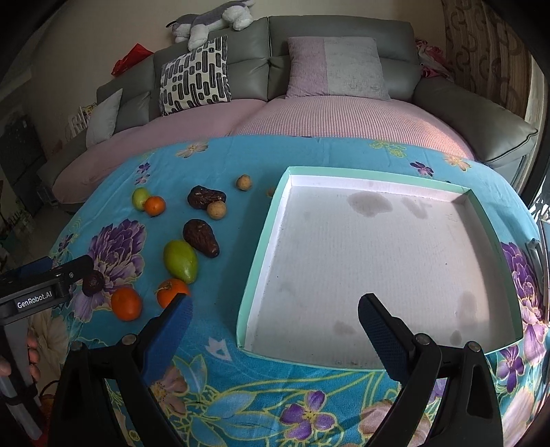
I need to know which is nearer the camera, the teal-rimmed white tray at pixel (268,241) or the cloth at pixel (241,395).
cloth

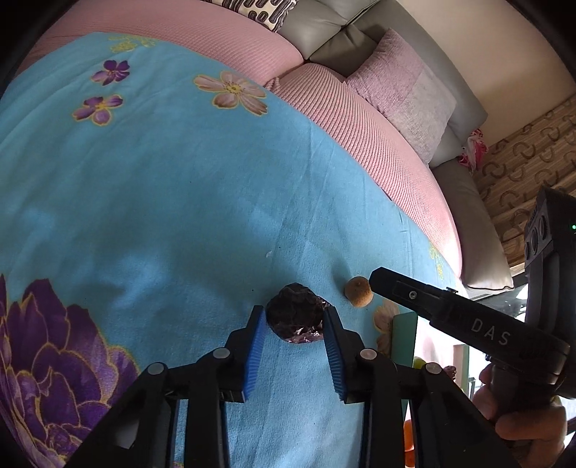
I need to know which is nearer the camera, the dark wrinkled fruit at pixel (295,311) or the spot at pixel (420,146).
dark wrinkled fruit at pixel (295,311)

